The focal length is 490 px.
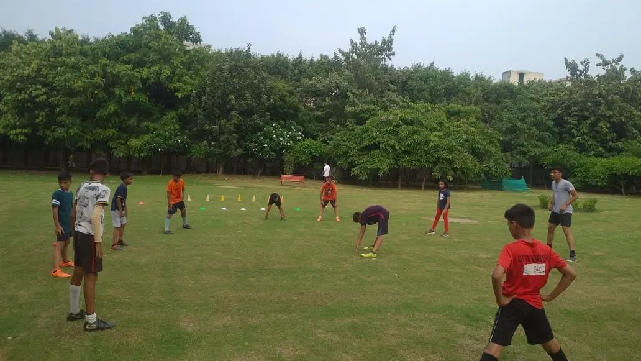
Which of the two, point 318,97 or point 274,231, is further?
point 318,97

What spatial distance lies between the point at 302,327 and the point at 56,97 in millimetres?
32467

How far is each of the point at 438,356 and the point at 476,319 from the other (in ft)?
4.04

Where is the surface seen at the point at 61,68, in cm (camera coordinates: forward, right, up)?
(3239, -1682, 727)

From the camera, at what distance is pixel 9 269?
7587 mm

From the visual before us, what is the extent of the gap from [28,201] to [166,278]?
12.5m

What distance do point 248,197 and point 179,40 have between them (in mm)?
23593

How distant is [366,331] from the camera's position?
523 cm

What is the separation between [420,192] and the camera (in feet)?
94.6

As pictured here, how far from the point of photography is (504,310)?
386cm

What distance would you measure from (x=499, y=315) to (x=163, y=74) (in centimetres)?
3335

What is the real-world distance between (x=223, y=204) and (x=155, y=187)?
848cm

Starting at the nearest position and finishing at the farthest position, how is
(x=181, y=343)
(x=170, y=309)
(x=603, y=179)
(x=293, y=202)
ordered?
(x=181, y=343) < (x=170, y=309) < (x=293, y=202) < (x=603, y=179)

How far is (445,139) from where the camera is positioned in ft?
99.9

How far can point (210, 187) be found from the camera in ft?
85.7

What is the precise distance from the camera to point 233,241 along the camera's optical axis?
10230 mm

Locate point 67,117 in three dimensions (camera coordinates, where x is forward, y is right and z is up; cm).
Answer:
(3226, -1640, 406)

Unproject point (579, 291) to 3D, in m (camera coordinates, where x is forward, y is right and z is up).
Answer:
(6.94, 3.65, -1.56)

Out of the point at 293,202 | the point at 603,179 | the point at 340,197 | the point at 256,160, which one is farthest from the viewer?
the point at 256,160

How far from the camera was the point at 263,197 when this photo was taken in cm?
2115

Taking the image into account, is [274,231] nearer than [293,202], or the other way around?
[274,231]

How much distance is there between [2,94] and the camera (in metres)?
34.4
